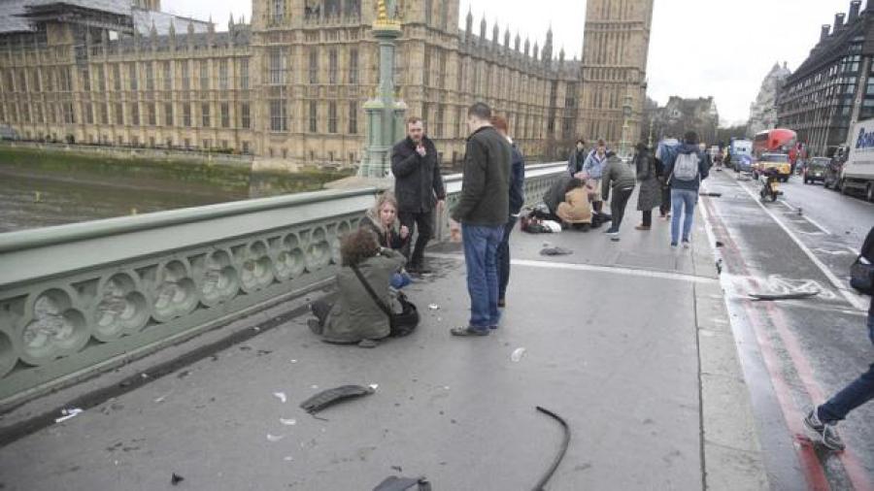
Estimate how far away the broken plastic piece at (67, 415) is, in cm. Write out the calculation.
Endpoints: (54, 420), (83, 409)
Real size ≈ 18.9 cm
Size in pixels = sqrt((83 - 54)^2 + (420 - 409)^2) = 31 px
Focal length ≈ 560 px
Depth = focal length * real size / size in pixels = 560 * 18.9 / 31 = 341.4 cm
